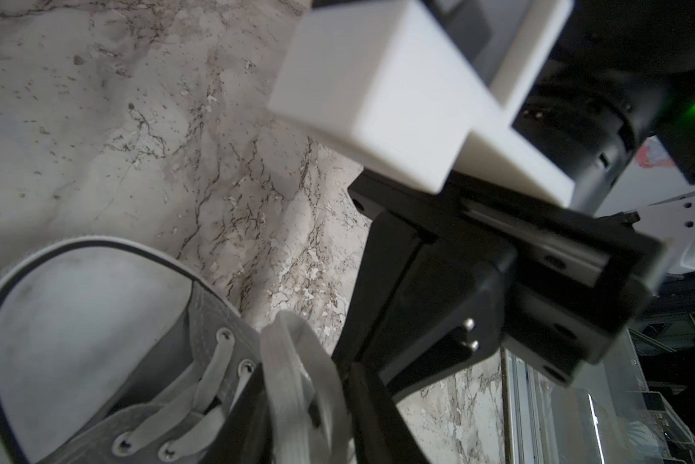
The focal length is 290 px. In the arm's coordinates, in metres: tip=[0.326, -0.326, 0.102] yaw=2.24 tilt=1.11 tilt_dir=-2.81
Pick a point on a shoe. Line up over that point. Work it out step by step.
Shoe: pixel (109, 358)
Spot straight below the gripper: (225, 384)
Gap right in the picture ≈ -0.057 m
Gap up in the picture ≈ 0.005 m
Picture right, in the arm's axes = (cos(yaw), sin(yaw)) = (cos(2.24), sin(2.24)) = (-0.620, 0.784)
Picture up, in the arm's axes = (-sin(yaw), cos(yaw)) = (-0.784, -0.620)
Move = gap right × picture right + gap up × picture up = -0.057 × (-0.620, 0.784) + 0.005 × (-0.784, -0.620) = (0.031, -0.048) m
New position = tip + move = (0.326, -0.326) + (0.031, -0.048) = (0.357, -0.374) m
Distance to move = √(0.031² + (-0.048)²) = 0.057 m
Lined up to begin with (within 0.02 m)? 0.057 ≥ 0.02, so no
